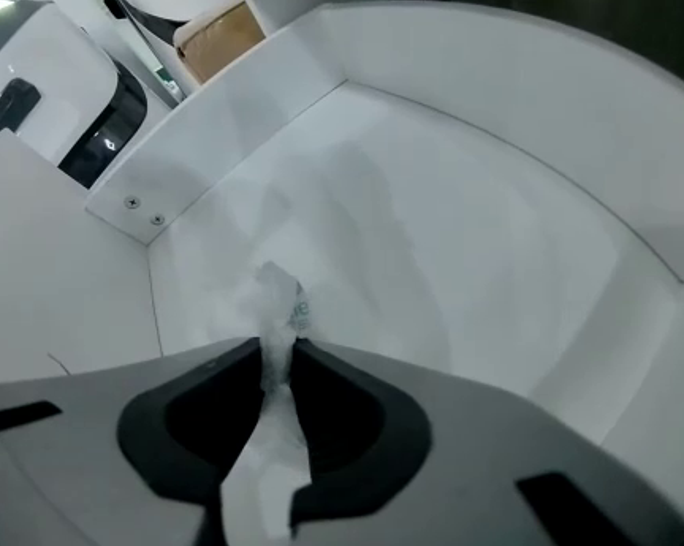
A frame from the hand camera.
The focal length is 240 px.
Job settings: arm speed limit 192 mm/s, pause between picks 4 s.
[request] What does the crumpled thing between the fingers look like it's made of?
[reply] It looks like thin, translucent plastic.
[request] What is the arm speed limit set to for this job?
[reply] The arm speed limit is 192 mm/s.
[request] Need depth of the point at (494, 135) from the camera. (in centimetres) Format: JSON
[reply] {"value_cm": 13.0}
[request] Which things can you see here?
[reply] A gripper with black fingers, a crumpled translucent piece of material, a white walled surface with two screws, a brown boxy item, and some white and black equipment.
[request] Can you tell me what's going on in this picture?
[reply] A gripper with black fingers is holding a crumpled, translucent whitish piece of material over a white surface with raised walls.
